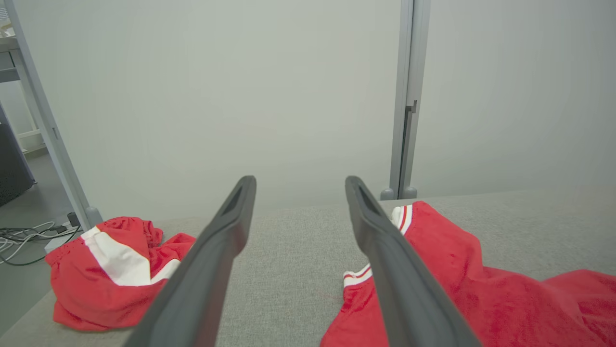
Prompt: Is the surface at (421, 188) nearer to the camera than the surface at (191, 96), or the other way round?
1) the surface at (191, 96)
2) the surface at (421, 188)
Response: 1) the surface at (191, 96)

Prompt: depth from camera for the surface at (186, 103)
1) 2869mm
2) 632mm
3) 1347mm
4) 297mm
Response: 2) 632mm

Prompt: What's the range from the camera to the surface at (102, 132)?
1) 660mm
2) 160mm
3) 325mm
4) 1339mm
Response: 1) 660mm

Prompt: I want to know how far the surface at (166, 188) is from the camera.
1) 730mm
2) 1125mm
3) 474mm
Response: 1) 730mm

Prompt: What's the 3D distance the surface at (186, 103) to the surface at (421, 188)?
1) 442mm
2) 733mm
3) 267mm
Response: 2) 733mm

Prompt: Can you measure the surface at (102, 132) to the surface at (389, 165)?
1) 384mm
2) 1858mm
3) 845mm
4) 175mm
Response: 3) 845mm

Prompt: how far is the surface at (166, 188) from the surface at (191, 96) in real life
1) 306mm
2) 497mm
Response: 1) 306mm

